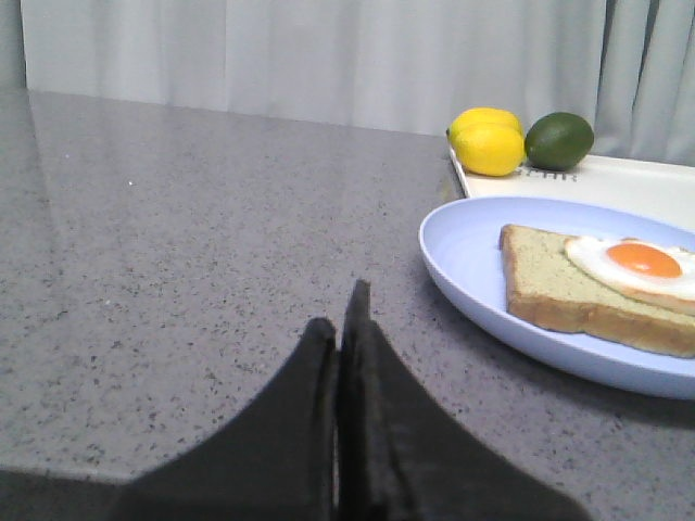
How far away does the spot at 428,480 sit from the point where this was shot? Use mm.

~61 millimetres

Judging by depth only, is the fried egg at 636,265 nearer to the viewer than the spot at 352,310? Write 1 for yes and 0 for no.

0

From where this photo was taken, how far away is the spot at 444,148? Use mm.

~702 millimetres

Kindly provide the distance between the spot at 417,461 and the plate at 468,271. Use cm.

~29.7 centimetres

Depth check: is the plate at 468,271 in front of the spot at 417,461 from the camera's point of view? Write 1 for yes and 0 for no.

0

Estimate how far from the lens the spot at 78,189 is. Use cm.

~43.7 centimetres

